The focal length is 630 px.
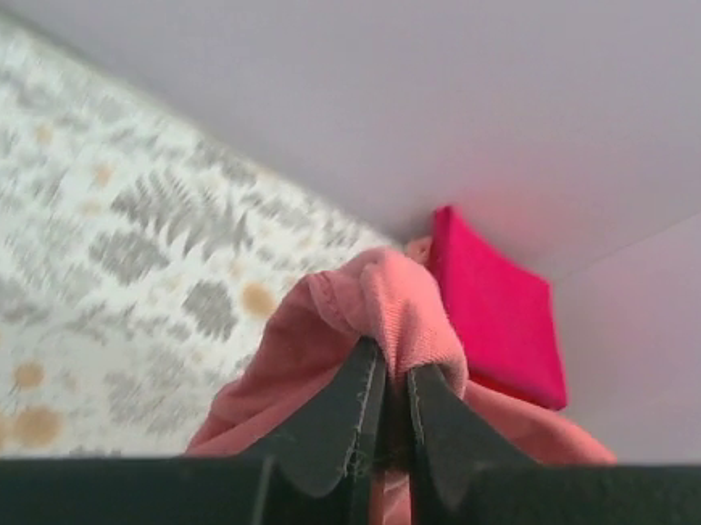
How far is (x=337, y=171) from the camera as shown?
0.81 metres

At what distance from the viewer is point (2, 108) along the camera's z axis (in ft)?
1.86

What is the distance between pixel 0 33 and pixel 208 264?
28.0 cm

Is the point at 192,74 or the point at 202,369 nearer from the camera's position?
the point at 202,369

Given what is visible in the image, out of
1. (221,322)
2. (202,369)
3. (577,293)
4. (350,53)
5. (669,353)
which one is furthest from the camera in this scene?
(577,293)

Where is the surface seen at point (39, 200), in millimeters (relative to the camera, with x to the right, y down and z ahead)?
(-261, -52, 551)

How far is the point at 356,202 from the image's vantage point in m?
0.85

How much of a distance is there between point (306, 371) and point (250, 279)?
0.53m

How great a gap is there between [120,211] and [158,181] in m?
0.06

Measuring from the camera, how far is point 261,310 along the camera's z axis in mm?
665

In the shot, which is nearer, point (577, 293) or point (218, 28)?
point (218, 28)

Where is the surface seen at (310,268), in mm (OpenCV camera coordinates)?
(-46, 7, 745)

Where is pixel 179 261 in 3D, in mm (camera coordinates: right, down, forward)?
(-163, 0, 622)

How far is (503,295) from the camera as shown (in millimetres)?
860

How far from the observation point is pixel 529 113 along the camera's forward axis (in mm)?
731

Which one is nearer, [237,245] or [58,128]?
[58,128]

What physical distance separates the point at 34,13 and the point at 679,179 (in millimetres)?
787

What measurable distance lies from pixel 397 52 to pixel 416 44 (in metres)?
0.02

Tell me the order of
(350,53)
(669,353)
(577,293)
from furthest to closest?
(577,293) → (669,353) → (350,53)

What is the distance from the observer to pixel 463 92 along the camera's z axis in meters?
0.71

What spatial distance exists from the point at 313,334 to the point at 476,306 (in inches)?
26.40

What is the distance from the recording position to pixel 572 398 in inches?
37.03

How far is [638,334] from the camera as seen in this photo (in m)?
0.90
